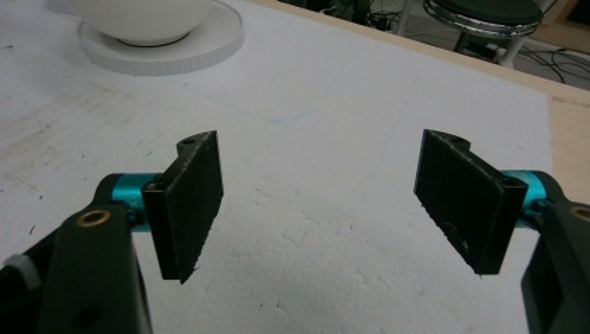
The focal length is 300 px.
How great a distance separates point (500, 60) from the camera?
1614 mm

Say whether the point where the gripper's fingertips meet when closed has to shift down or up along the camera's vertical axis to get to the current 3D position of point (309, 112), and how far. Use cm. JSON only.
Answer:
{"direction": "up", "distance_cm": 5.3}

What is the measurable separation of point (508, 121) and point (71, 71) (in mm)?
397

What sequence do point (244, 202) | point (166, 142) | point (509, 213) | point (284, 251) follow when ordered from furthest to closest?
point (166, 142), point (244, 202), point (284, 251), point (509, 213)

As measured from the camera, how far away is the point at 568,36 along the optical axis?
1.93m

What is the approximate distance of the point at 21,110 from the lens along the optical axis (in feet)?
0.77

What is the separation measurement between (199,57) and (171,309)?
225 mm

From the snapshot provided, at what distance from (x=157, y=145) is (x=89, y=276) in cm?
18.1

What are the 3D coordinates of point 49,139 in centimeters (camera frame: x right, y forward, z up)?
(-17.7, 21.6, 1.9)

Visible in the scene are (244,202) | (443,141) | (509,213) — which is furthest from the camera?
(244,202)

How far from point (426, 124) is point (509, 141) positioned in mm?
69

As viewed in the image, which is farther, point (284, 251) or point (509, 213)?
point (284, 251)

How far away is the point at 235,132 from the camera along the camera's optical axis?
0.767 ft

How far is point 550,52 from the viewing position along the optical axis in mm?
1922

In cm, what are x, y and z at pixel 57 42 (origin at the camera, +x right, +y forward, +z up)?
(-24.4, 30.9, 12.8)

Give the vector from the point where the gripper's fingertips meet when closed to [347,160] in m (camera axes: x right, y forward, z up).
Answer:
(0.030, 0.109, 0.011)

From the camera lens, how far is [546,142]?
24.9 centimetres

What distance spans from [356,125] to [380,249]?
0.11 meters

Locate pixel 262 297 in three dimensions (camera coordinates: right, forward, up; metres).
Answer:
(-0.016, 0.153, -0.066)

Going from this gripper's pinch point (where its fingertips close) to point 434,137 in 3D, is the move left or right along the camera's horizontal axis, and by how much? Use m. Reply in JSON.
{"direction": "right", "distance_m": 0.037}

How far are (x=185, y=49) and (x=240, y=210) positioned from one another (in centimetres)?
18.8

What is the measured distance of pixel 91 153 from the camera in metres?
0.21

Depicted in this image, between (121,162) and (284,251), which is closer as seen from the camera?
(284,251)

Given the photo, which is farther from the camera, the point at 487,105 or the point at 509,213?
the point at 487,105

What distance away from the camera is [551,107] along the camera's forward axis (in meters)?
0.29

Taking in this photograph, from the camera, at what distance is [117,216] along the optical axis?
71 mm

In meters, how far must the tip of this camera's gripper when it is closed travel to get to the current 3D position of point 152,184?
0.06
